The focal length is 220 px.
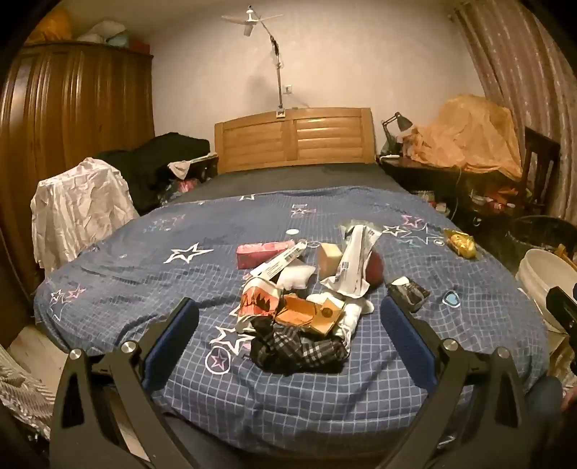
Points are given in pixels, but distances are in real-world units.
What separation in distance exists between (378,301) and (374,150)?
1843mm

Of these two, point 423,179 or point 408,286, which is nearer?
point 408,286

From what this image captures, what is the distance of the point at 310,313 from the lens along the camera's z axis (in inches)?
11.97

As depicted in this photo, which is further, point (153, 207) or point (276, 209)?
point (153, 207)

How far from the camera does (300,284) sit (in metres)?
0.363

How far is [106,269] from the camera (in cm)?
49.8

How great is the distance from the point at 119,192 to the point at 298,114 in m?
1.604

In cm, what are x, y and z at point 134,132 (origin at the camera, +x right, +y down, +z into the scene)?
(-162.6, -110.0, 167.4)

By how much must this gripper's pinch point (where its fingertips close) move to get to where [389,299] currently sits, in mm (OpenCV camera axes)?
(52, -2, -25)

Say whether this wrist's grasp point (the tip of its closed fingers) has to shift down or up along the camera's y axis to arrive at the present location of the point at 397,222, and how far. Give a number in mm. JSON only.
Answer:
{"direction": "up", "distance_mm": 81}

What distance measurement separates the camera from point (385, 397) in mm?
181

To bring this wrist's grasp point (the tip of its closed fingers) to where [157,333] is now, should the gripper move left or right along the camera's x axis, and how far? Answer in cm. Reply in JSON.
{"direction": "left", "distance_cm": 5.7}

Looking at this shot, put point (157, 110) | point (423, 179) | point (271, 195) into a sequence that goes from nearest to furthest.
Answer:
point (271, 195), point (423, 179), point (157, 110)

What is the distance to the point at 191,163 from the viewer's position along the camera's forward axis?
162.3cm

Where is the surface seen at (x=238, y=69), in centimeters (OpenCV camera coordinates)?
(-52.0, -165.3, 166.8)

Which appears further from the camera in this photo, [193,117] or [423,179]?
[193,117]

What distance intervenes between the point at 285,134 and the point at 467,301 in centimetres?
194.2

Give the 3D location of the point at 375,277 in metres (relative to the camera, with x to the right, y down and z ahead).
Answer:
(0.146, 0.068, 0.364)

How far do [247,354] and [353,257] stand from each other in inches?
8.26

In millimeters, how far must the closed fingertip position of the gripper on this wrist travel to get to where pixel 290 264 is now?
272

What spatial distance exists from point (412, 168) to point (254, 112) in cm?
149.0

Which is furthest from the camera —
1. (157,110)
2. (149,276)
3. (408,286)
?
(157,110)

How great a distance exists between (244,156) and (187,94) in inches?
39.97

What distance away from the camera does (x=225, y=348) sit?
263 millimetres

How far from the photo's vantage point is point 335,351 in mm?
220

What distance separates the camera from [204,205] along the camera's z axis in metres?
1.073

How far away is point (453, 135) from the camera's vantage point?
126.8 centimetres
